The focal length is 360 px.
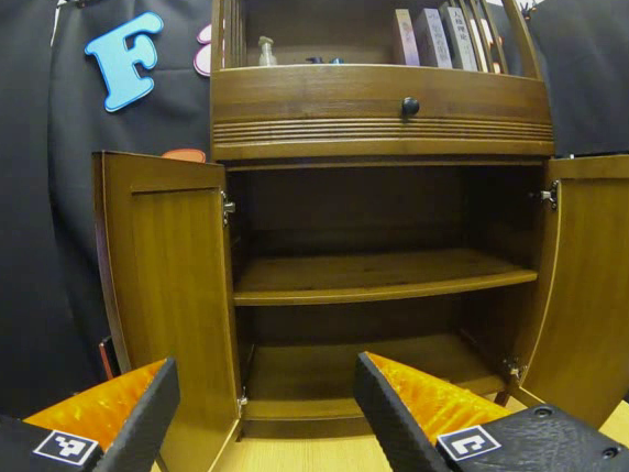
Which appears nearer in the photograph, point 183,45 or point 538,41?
point 183,45

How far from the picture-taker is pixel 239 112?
1.413ft

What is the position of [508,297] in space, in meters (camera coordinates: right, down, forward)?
(0.394, 0.146, 0.626)

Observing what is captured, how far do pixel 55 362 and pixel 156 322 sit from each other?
0.769 m

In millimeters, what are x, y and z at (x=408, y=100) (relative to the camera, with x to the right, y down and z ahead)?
(132, -203, 433)

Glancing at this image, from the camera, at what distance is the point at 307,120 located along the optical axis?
44.0 centimetres

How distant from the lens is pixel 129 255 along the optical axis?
24.0 cm

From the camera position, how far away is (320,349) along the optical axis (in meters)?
0.829

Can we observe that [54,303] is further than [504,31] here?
No

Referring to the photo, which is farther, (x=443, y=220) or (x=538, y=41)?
(x=538, y=41)

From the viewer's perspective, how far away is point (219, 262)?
17.33 inches

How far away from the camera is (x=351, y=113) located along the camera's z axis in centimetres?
44.3

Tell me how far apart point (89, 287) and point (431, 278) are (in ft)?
2.936

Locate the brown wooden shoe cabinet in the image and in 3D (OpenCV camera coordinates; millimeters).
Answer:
(382,128), at (94, -162, 448)

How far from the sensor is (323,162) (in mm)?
452

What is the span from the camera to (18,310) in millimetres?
615

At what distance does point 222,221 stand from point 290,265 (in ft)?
0.893

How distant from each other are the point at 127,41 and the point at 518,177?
1.077 meters
